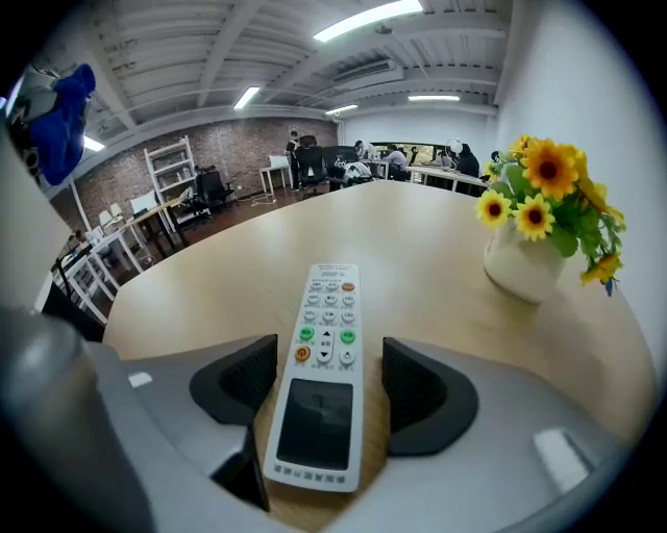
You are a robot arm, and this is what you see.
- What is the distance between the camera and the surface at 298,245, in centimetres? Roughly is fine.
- about 23 centimetres
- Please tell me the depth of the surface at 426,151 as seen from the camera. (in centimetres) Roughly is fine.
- about 357 centimetres
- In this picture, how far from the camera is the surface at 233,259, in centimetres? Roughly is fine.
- about 21 centimetres
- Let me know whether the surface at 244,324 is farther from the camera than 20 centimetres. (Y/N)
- N
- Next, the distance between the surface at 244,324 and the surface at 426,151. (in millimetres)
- about 5502 millimetres
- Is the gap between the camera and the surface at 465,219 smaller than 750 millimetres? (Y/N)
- Y
